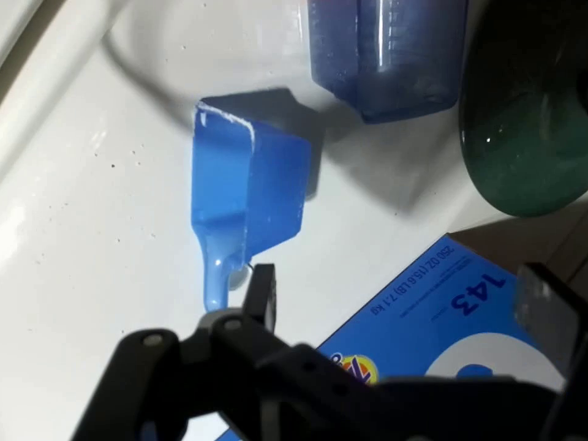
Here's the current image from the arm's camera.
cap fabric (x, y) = not in this picture
the dark green disc distance to camera (millimetres) = 352
